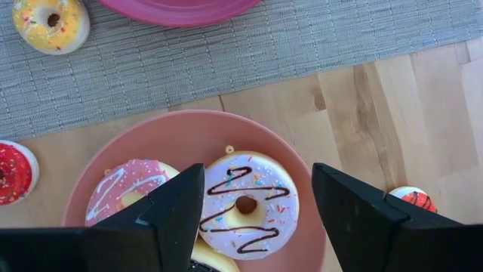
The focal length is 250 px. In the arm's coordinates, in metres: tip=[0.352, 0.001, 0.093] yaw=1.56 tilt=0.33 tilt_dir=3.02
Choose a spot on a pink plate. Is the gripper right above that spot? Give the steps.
Pink plate: pixel (189, 132)
Where the gripper would land: (250, 158)
Error right in the picture: about -0.047 m
Error up in the picture: about 0.018 m
Picture right, in the arm's axes = (cos(yaw), sin(yaw)) = (cos(1.56), sin(1.56)) = (0.011, 1.000)
Picture up, in the arm's axes = (-sin(yaw), cos(yaw)) = (-1.000, 0.011)
Move = error right * picture right + error up * picture up = -0.047 * (0.011, 1.000) + 0.018 * (-1.000, 0.011) = (-0.019, -0.047) m
Target = tip + move = (0.352, 0.001) + (-0.019, -0.047) = (0.333, -0.046) m
Length of the move = sqrt((-0.019)^2 + (-0.047)^2) = 0.051 m
Lined up (within 0.02 m)? 0.051 >= 0.02, so no
